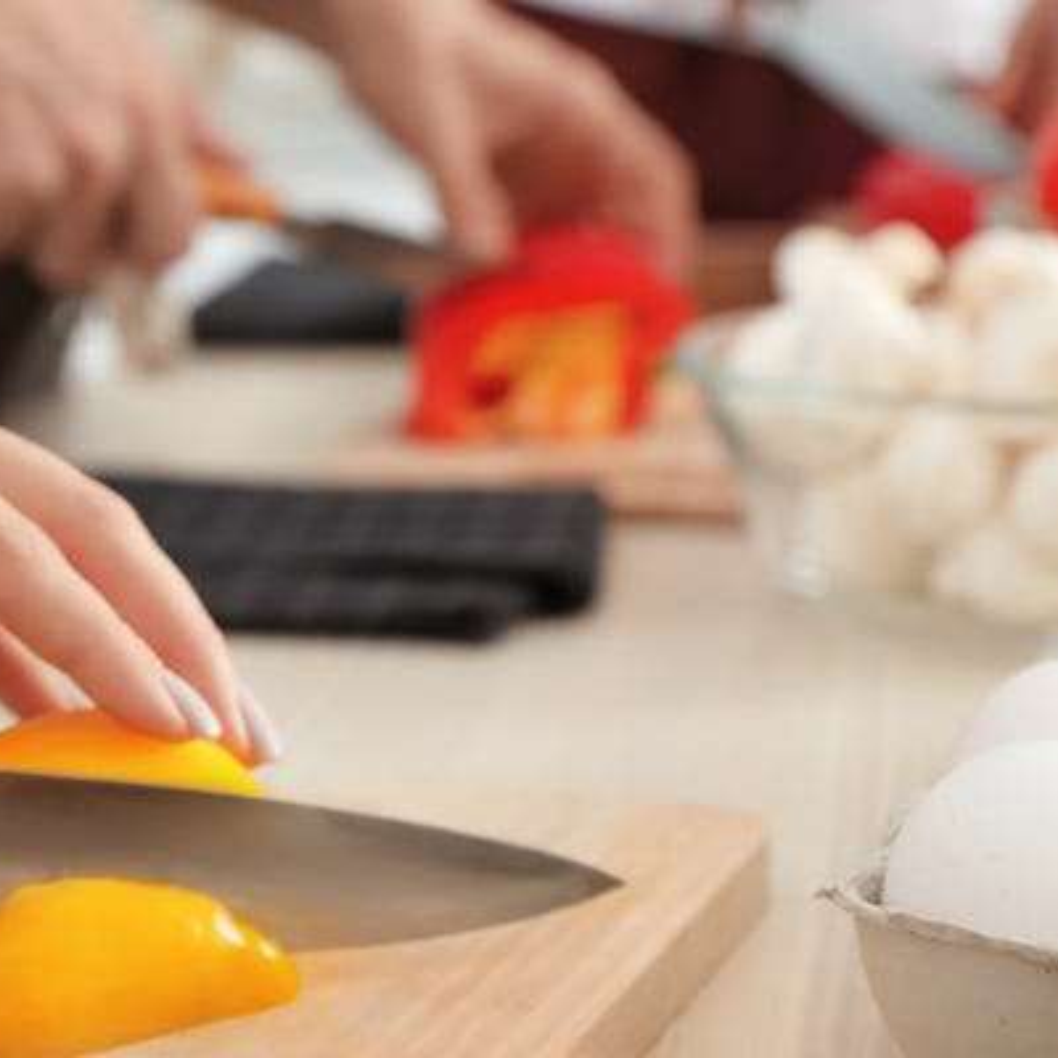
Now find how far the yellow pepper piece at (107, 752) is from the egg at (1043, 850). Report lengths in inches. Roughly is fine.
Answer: Roughly 7 in.
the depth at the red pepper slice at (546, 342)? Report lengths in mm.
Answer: Approximately 1443 mm.
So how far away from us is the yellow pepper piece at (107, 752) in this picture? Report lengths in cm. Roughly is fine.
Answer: Around 86 cm.
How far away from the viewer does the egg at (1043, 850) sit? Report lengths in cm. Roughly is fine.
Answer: It's about 75 cm away.
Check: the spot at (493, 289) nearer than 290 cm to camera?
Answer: yes
